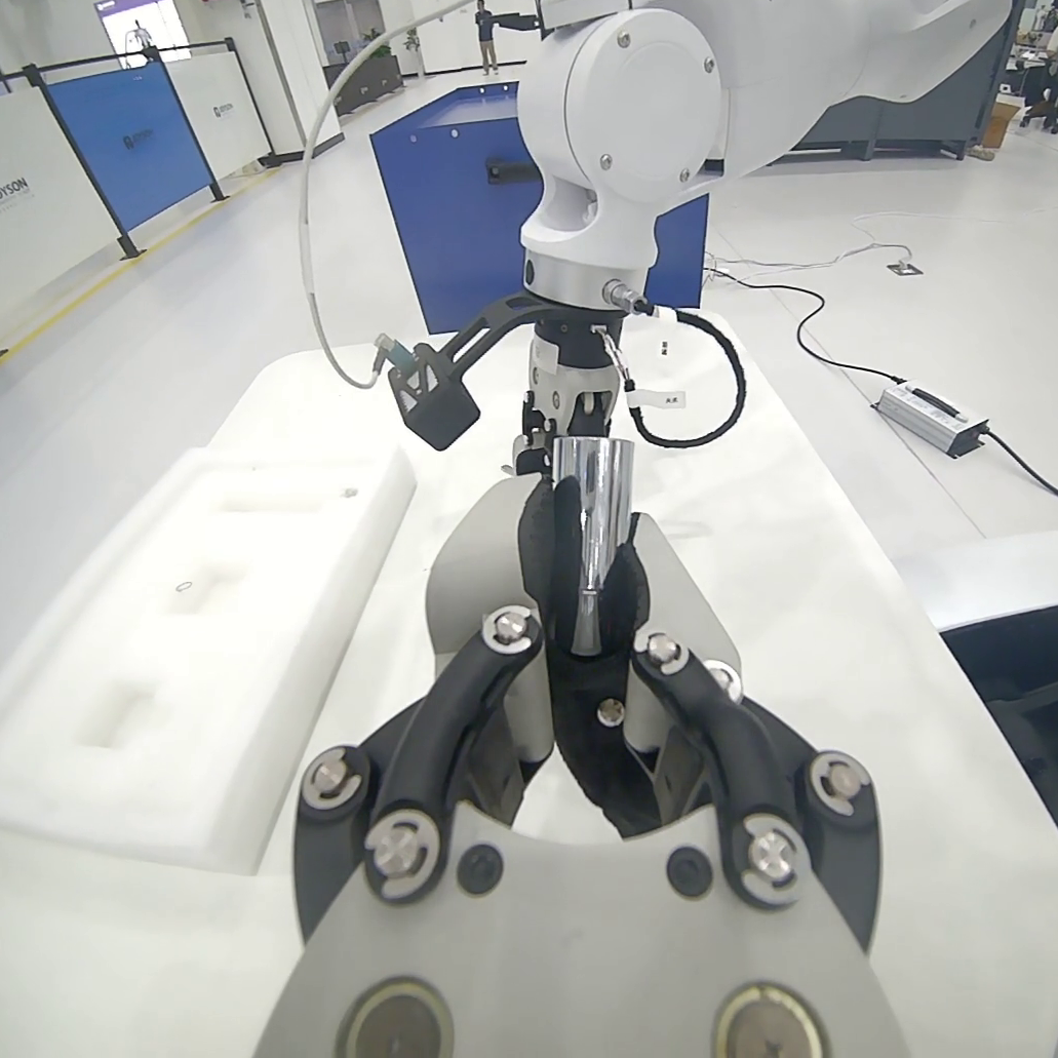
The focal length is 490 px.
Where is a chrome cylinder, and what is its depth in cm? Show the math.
Pixel: (597, 465)
Endpoints: (593, 437), (593, 654)
Span in the image = 654 - 437 = 217 px
Real span ≈ 5.0 cm
Depth = focal length * real span / span in the image = 490 * 5.0 / 217 = 11.3 cm
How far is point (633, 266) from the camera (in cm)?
26.8
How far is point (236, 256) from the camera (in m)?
2.962
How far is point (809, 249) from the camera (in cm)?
240.7
